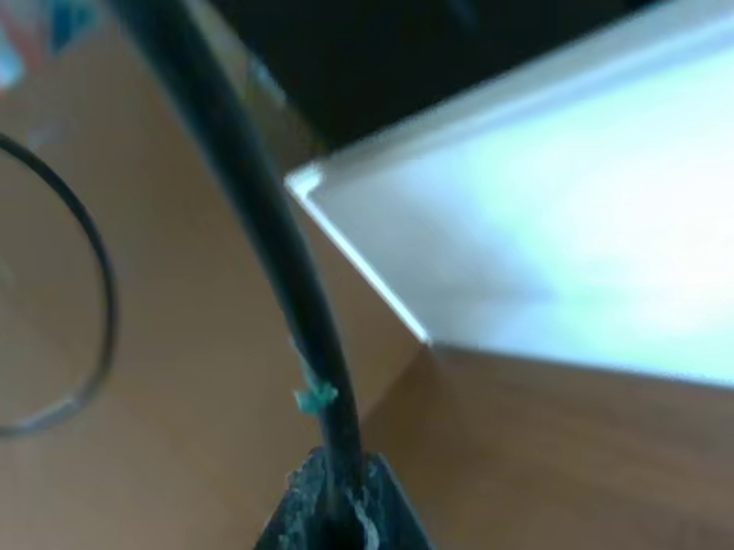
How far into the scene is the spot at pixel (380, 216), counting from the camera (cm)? About 91.6 cm
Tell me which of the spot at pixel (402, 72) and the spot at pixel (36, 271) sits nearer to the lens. The spot at pixel (36, 271)
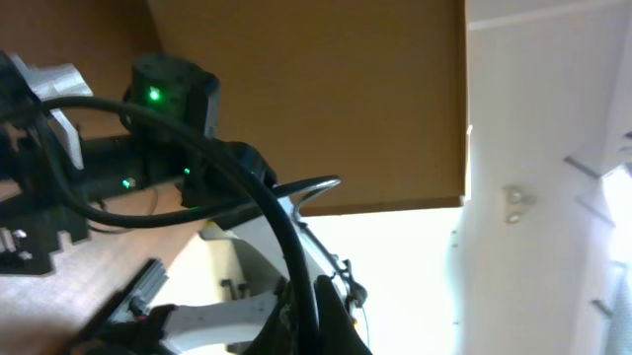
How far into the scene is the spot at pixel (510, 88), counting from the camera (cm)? About 230.7 cm
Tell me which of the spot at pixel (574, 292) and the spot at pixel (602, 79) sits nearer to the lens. The spot at pixel (602, 79)
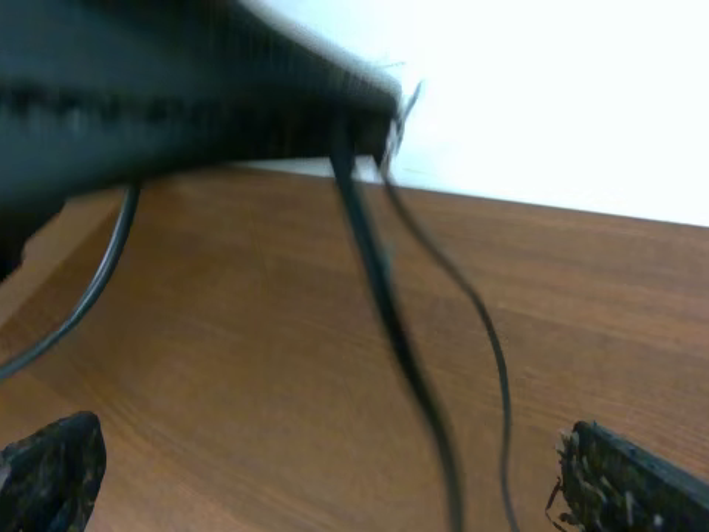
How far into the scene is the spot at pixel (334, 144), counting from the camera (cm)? About 8.8 cm
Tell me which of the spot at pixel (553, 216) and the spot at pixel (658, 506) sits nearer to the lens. The spot at pixel (658, 506)
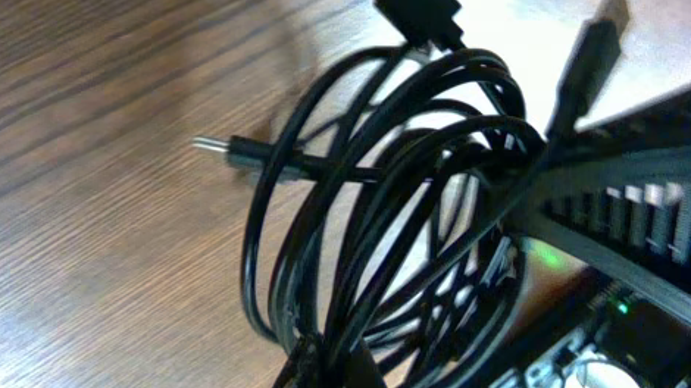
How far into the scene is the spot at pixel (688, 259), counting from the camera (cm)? About 11.8 cm
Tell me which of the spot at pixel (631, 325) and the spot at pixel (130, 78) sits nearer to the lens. The spot at pixel (130, 78)
